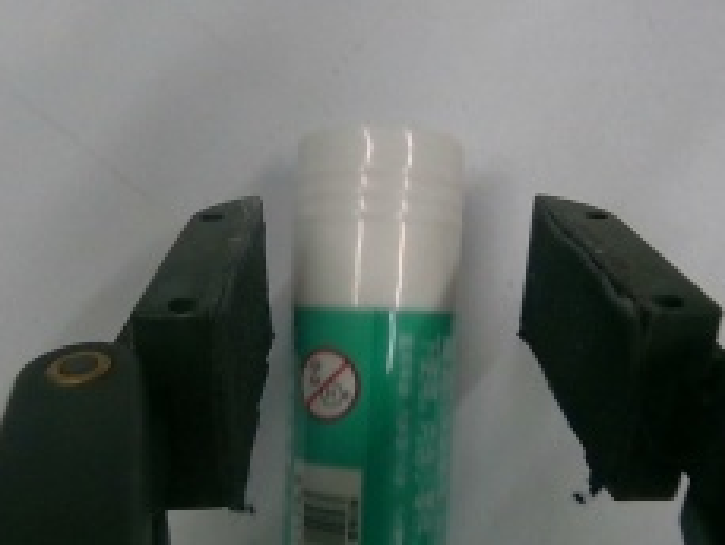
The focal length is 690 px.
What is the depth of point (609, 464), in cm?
8.0
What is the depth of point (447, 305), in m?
0.100
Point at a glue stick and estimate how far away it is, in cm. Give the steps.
Pixel: (381, 172)
Endpoints: (296, 400), (451, 405)
Span in pixels = sqrt((451 - 296)**2 + (405 - 400)**2) = 155 px
Real span ~ 2.2 cm
Depth = focal length * real span / span in pixels = 690 * 2.2 / 155 = 9.8 cm
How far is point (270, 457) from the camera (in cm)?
12.0
